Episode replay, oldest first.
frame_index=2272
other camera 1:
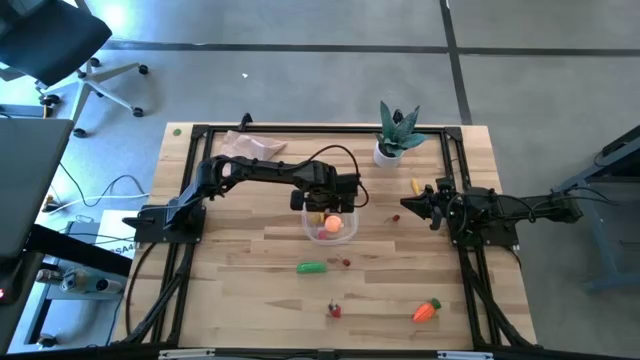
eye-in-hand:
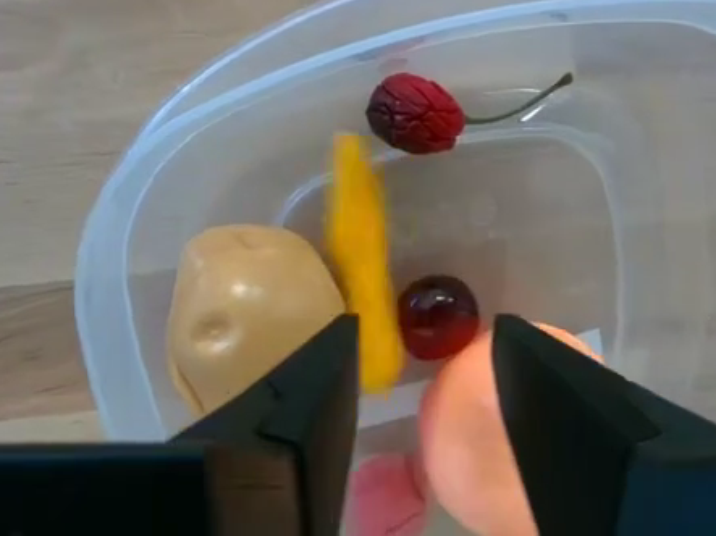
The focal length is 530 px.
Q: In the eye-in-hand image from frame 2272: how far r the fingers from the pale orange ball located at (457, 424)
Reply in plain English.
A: The separation between the fingertips and the pale orange ball located at (457, 424) measures 1.2 inches.
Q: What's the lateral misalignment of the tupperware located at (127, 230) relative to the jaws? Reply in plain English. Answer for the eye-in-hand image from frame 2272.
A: The arm's lateral step to align the jaws with the tupperware located at (127, 230) is 3.2 inches left.
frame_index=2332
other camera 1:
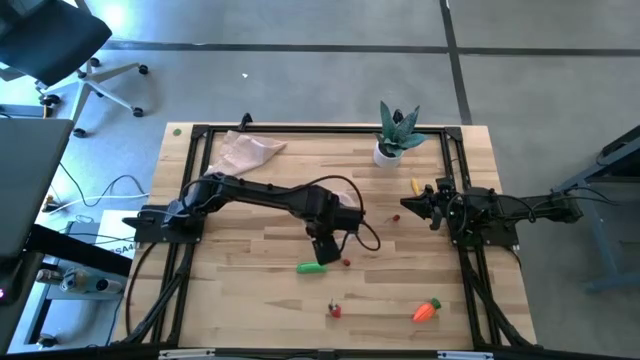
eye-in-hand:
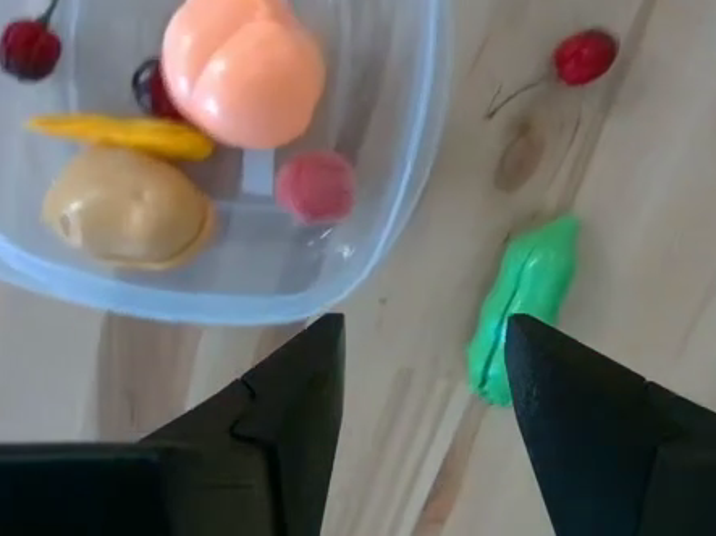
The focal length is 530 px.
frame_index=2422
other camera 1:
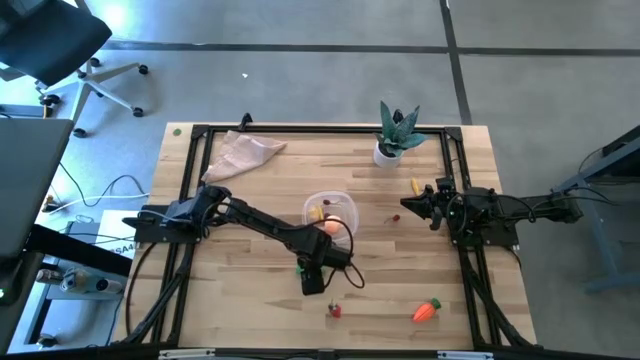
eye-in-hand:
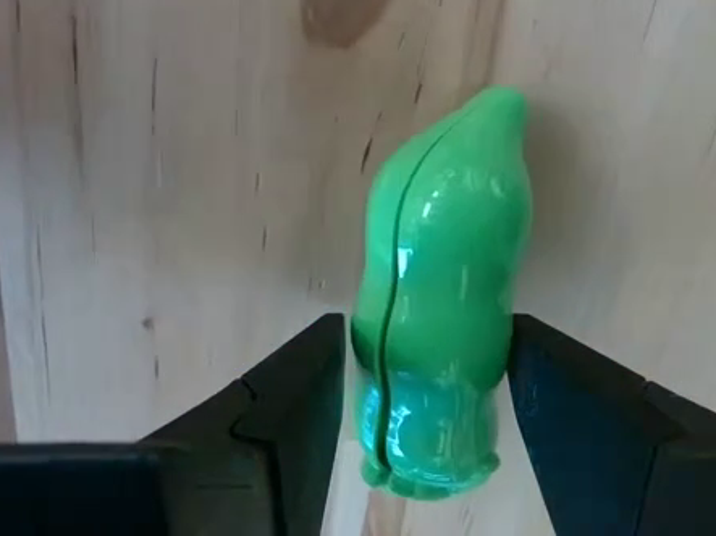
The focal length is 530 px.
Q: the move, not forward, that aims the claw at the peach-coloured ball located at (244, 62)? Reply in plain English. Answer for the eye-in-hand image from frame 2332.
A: The alignment correction needed for the peach-coloured ball located at (244, 62) in the tool frame is 2.1 inches left and 2.2 inches up.
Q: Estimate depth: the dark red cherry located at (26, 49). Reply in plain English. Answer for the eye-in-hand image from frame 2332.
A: The camera sees the dark red cherry located at (26, 49) at a depth of 7.2 inches.
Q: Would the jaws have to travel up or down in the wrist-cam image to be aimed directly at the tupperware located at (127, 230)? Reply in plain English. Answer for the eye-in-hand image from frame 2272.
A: In the wrist camera frame, the gripper points at the tupperware located at (127, 230) by going up.
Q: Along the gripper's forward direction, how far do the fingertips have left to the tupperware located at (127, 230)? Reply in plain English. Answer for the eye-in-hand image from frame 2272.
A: Measured along the approach axis, the fingertips are short of the tupperware located at (127, 230) by 1.6 inches.
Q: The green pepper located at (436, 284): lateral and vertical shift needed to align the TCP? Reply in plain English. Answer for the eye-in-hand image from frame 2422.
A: The lateral and vertical move bringing the gripper in line with the green pepper located at (436, 284) is 0.1 inches left and 0.8 inches up.
